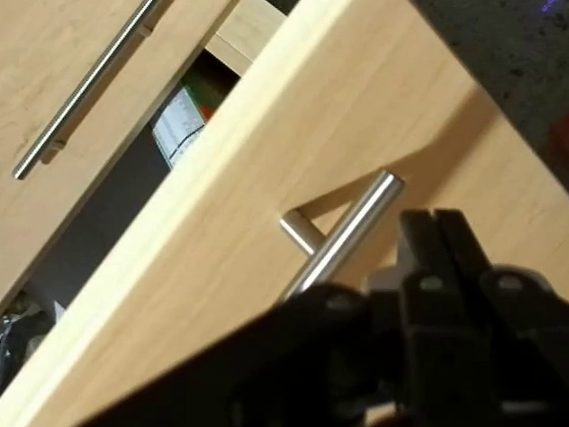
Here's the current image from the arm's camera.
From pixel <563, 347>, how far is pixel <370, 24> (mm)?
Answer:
140 millimetres
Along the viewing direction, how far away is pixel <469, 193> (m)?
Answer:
0.275 metres
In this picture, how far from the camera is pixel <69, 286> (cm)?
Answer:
67.0 centimetres
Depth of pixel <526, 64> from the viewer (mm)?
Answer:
798 millimetres
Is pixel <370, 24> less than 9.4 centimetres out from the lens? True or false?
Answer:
false
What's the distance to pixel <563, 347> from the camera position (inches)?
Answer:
3.9 inches
